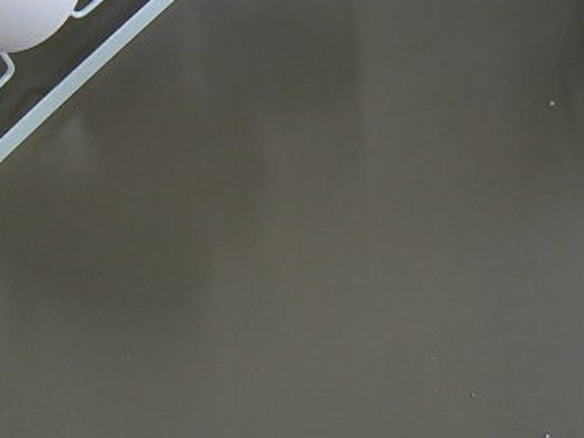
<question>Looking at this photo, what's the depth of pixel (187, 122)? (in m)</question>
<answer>0.436 meters</answer>
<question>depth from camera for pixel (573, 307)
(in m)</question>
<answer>0.389 meters</answer>
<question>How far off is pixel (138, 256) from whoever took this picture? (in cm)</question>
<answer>41.7 centimeters</answer>
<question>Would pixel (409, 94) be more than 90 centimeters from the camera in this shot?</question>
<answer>no</answer>
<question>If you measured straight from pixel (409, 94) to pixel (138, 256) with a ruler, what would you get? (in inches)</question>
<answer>6.8 inches</answer>
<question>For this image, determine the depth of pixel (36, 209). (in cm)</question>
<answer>42.9 centimeters</answer>
